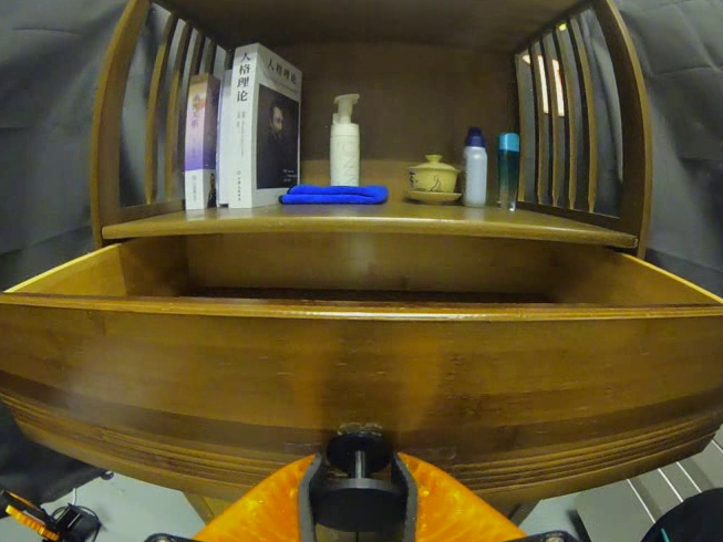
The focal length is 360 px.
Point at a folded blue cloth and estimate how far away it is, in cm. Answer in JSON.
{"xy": [334, 194], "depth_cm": 46.8}
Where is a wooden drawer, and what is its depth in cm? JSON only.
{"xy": [363, 376], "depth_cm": 13.4}
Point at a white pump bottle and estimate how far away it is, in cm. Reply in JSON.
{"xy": [345, 139], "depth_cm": 47.4}
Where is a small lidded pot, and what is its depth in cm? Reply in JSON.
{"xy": [433, 177], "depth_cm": 47.3}
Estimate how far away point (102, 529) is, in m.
0.666
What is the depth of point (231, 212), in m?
0.356
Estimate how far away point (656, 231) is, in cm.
80.3
